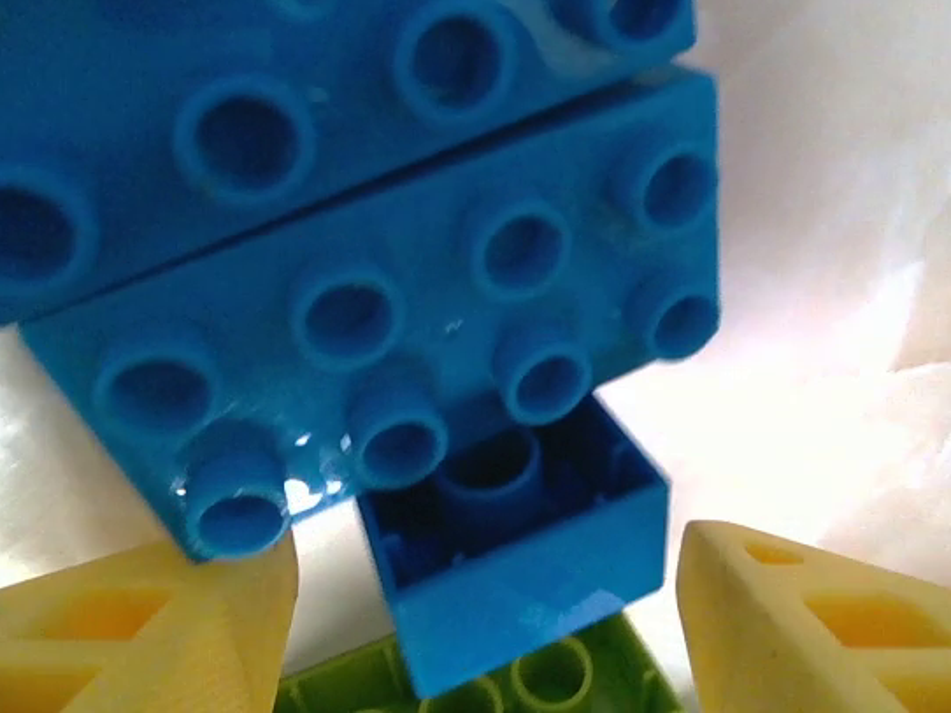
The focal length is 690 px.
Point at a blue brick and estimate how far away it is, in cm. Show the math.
Position in the image: (443, 308)
Edge pixels: (109, 449), (715, 205)
Span in the image = sqrt((715 - 109)^2 + (449 - 205)^2) = 653 px
Actual span ≈ 6.0 cm
Distance = focal length * actual span / span in the image = 690 * 6.0 / 653 = 6.3 cm
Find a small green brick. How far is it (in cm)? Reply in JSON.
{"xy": [602, 669], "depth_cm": 11.3}
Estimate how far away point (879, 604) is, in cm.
7.0
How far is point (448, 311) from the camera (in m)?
0.064
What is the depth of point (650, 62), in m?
0.059
